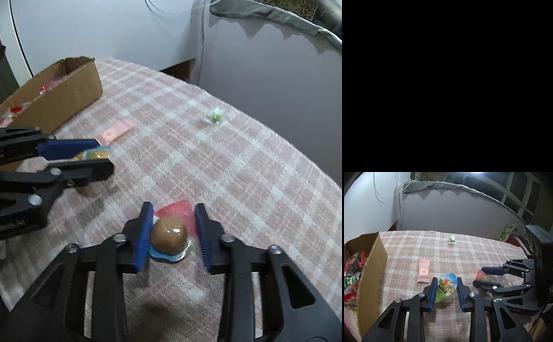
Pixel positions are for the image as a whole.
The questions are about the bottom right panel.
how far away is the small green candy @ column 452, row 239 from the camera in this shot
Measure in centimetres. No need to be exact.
22 cm
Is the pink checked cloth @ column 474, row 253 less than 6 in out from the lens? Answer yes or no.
no
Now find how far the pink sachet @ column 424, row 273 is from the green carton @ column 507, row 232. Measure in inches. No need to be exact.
37 in
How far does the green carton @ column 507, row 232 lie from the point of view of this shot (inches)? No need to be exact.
27 in
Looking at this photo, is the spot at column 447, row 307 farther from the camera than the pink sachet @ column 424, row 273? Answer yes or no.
no
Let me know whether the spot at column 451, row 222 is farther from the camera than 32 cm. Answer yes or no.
yes
